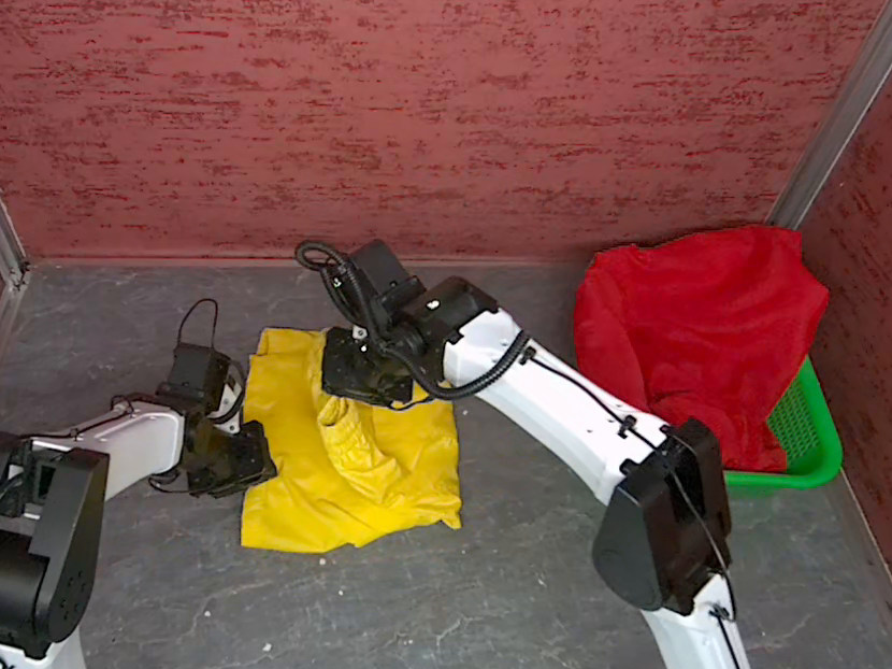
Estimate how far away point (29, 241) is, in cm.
124.9
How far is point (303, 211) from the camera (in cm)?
119.4
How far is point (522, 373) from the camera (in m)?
0.611
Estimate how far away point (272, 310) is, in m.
1.178
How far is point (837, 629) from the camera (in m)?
0.883
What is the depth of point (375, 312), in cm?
71.5
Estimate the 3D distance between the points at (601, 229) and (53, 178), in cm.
83.5
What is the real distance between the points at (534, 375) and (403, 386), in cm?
24.5
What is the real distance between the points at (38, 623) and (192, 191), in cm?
77.9
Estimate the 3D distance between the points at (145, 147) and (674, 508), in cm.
85.6
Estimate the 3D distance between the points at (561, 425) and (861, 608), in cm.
58.0
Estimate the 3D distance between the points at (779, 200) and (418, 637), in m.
0.843
